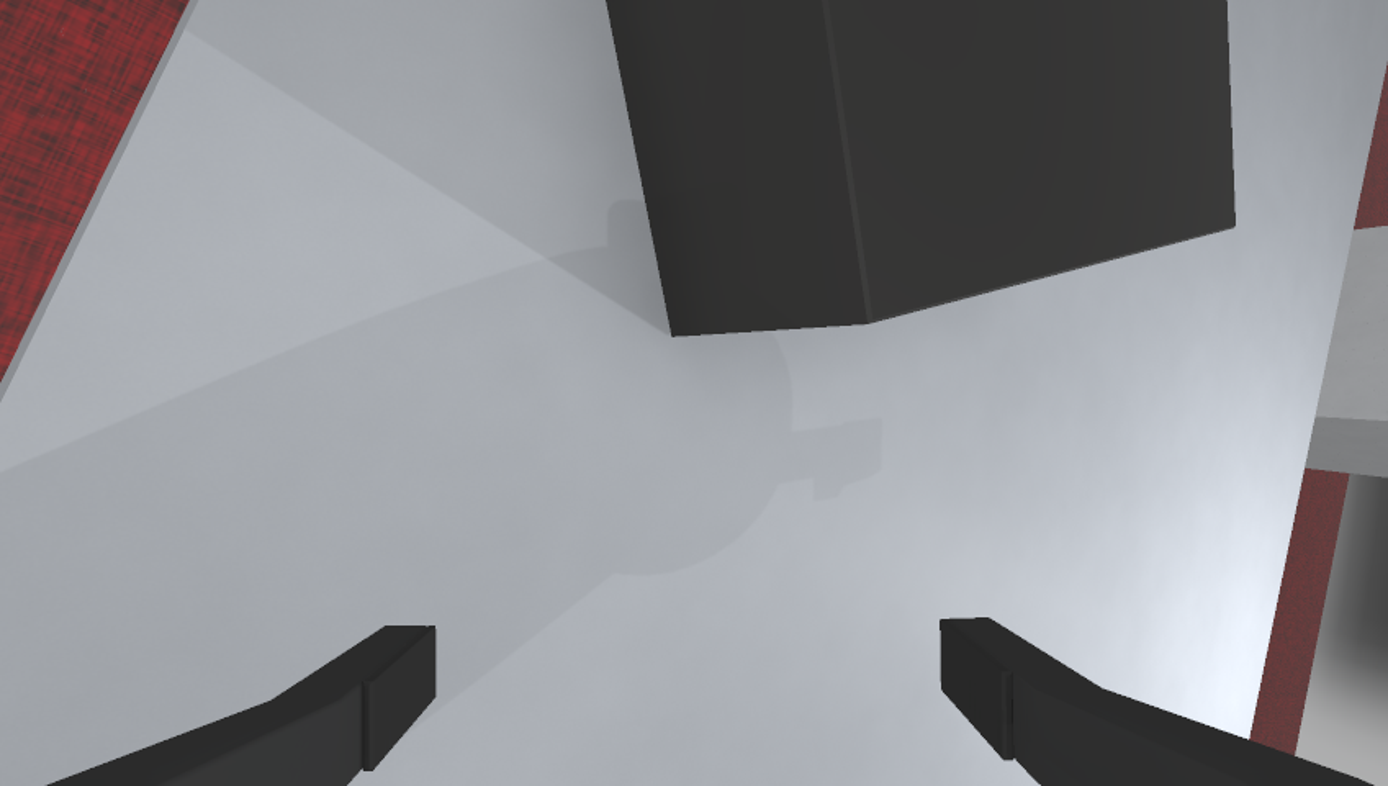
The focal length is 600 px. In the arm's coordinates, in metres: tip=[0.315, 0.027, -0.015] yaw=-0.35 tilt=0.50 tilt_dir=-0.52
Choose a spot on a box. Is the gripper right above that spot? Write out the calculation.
Box: pixel (915, 148)
Spot straight below the gripper: (561, 539)
Offset right in the image ≈ 0.051 m
Offset up in the image ≈ 0.099 m
Image right, in the arm's axes = (cos(yaw), sin(yaw)) = (cos(-0.35), sin(-0.35)) = (0.939, -0.343)
Image up, in the arm's axes = (-sin(yaw), cos(yaw)) = (0.343, 0.939)
Move = offset right × image right + offset up × image up = 0.051 × (0.939, -0.343) + 0.099 × (0.343, 0.939) = (0.082, 0.075) m
Goal = tip + move = (0.315, 0.027) + (0.082, 0.075) = (0.397, 0.102) m
Distance to move = √(0.082² + 0.075²) = 0.111 m
Lined up (within 0.02 m)? 0.111 ≥ 0.02, so no
